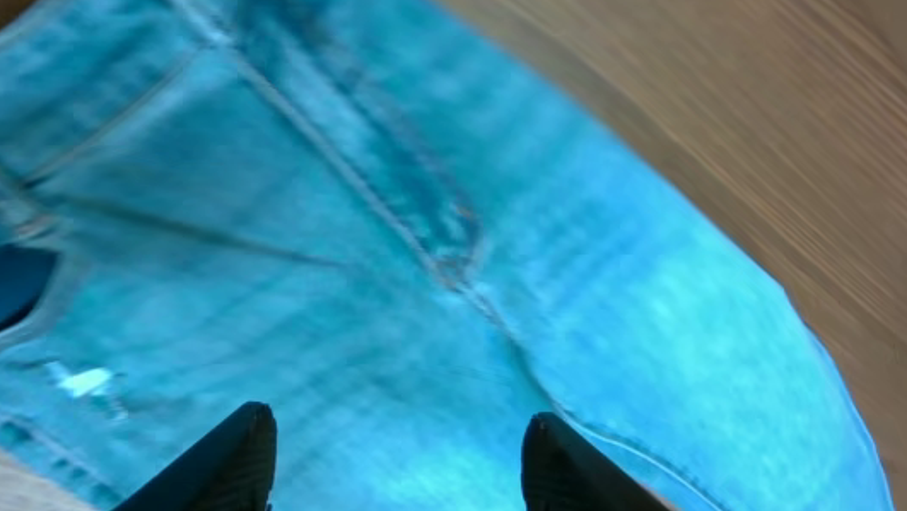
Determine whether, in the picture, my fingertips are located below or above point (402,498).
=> above
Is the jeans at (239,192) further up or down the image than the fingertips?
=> up
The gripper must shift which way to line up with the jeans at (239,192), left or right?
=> left
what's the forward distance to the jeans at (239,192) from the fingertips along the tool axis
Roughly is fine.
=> 6 inches
